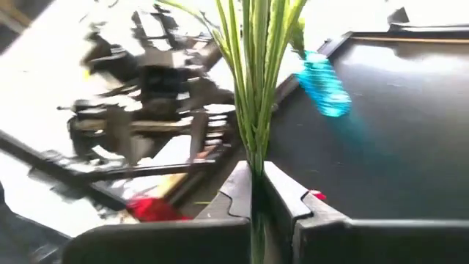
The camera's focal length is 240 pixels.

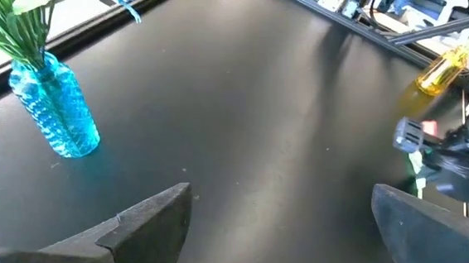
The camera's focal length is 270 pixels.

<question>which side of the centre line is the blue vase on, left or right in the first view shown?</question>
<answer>right</answer>
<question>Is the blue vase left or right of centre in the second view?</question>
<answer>left</answer>
